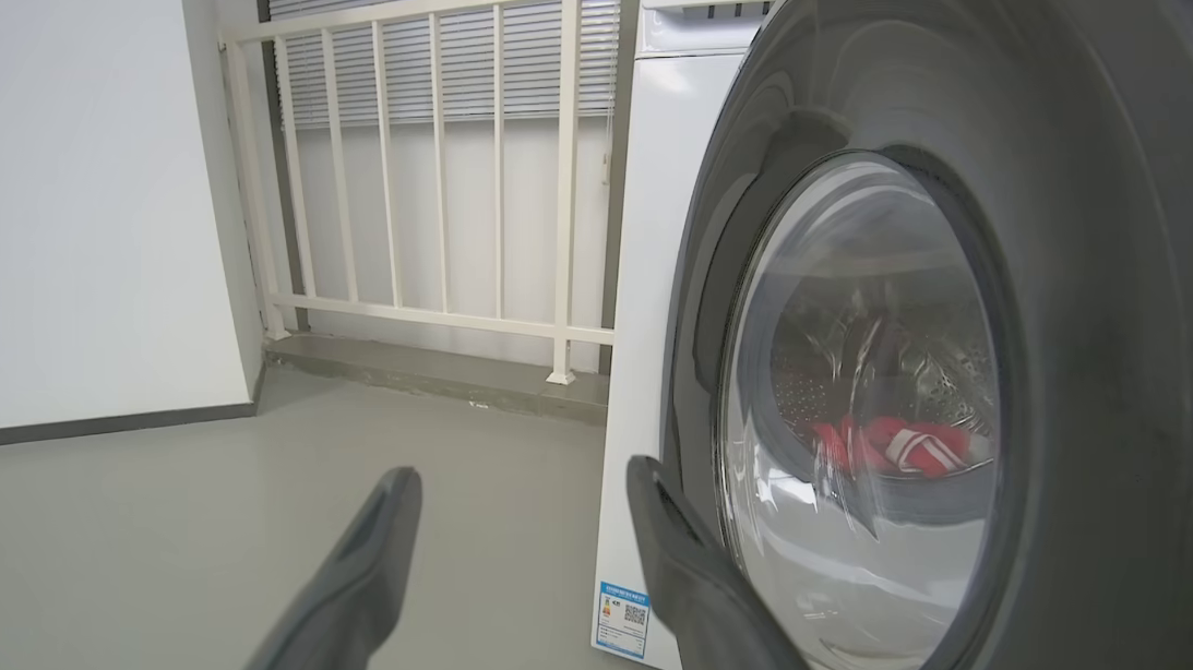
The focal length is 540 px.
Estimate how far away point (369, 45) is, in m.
1.187
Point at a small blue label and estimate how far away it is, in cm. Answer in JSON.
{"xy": [621, 622], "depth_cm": 64.1}
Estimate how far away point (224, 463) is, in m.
1.111
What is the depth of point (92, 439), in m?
1.188
